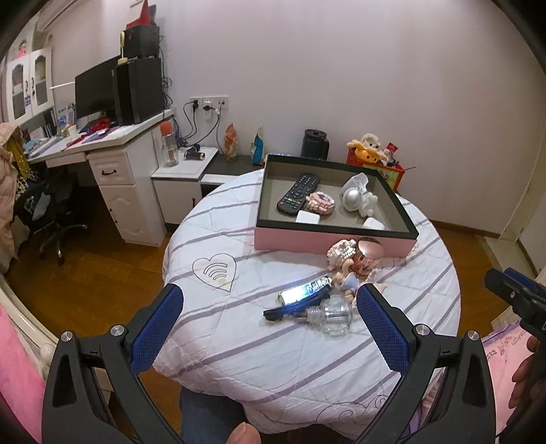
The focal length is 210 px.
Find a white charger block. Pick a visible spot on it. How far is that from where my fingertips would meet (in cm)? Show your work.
Where the fingertips would meet: at (267, 279), depth ≈ 13.1 cm
White charger block: at (304, 216), depth ≈ 35.7 cm
Forward = object depth − fingertip depth = 35.7 − 13.1 = 22.6 cm
Right of the fingertips ≈ 6.2 cm
Down from the fingertips ≈ -4.9 cm
Total distance = √(forward² + right² + down²) = √(22.6² + 6.2² + (-4.9)²) = 23.9 cm
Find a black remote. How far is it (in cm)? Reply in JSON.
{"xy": [292, 201], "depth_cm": 40.2}
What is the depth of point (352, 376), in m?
0.183
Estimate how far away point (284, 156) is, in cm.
46.4
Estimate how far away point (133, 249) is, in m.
1.176
